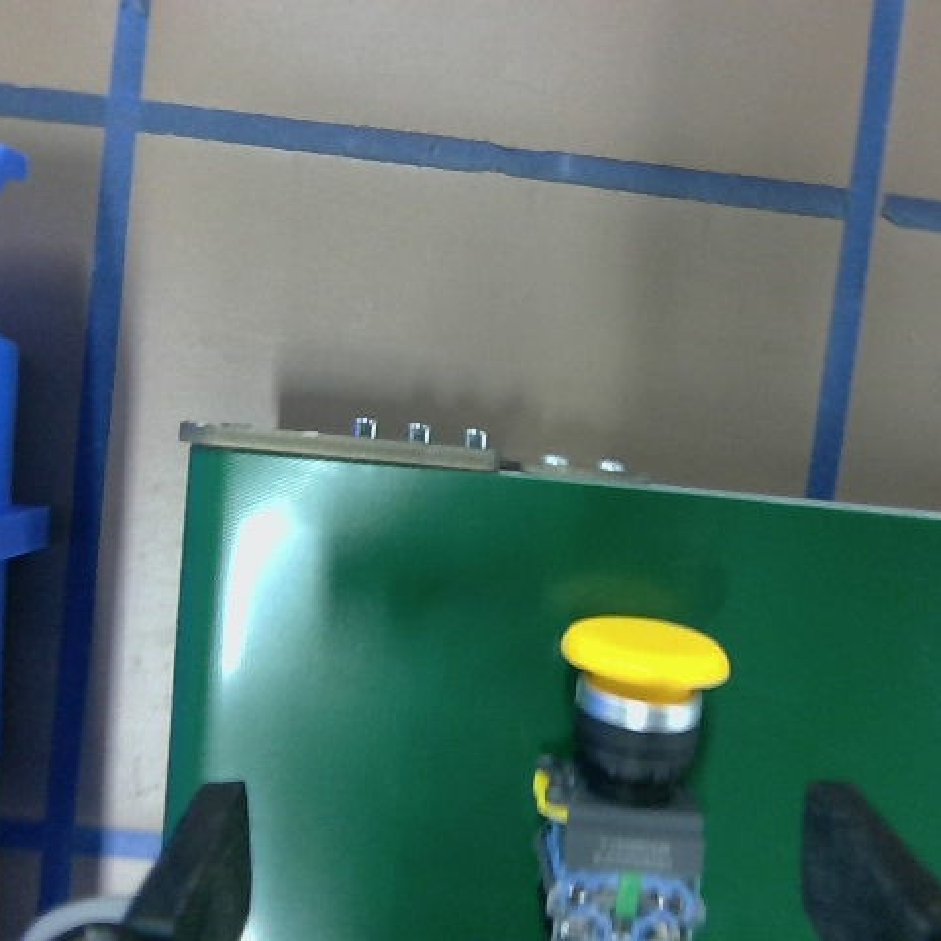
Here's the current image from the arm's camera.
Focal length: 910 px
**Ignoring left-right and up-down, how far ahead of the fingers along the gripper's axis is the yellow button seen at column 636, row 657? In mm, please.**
69 millimetres

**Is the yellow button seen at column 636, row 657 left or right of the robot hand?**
Right

